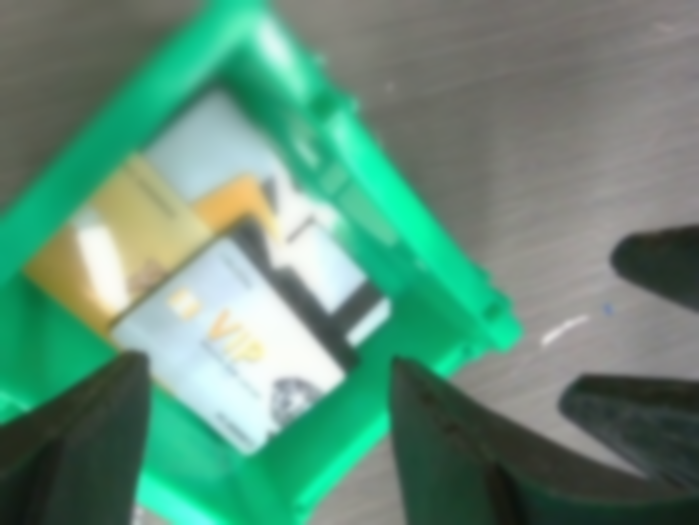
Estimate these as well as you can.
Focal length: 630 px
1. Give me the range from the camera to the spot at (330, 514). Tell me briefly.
Close to 0.320 m.
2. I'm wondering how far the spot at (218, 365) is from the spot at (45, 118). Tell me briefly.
approx 0.106 m
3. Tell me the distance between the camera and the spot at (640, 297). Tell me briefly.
Maybe 0.353 m.
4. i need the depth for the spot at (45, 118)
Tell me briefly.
Around 0.200 m.
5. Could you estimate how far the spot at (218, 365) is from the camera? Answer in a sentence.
The spot at (218, 365) sits about 0.233 m away.
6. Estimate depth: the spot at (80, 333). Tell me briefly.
Maybe 0.201 m.
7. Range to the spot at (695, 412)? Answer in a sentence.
The camera is 0.143 m from the spot at (695, 412).
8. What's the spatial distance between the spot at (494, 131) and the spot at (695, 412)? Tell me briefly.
Around 0.159 m, point to point.
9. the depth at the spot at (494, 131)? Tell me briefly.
Looks like 0.275 m.
